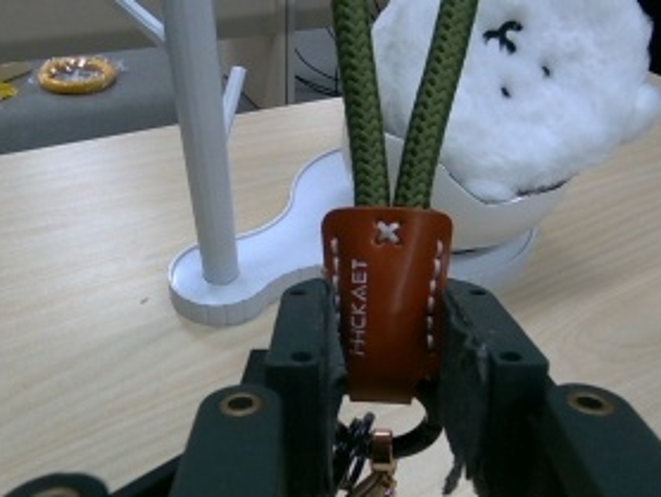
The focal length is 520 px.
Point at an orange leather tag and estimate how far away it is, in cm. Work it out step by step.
Pixel: (386, 243)
Edge pixels: (386, 208), (386, 400)
Size in pixels = 400 − 208 = 192 px
Physical size ≈ 3.8 cm
Distance = focal length × physical size ÷ size in pixels = 520 × 3.8 ÷ 192 = 10.3 cm
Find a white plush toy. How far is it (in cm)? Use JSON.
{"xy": [557, 101], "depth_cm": 26.6}
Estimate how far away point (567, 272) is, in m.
0.33
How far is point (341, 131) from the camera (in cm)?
45.6
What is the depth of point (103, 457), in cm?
21.8
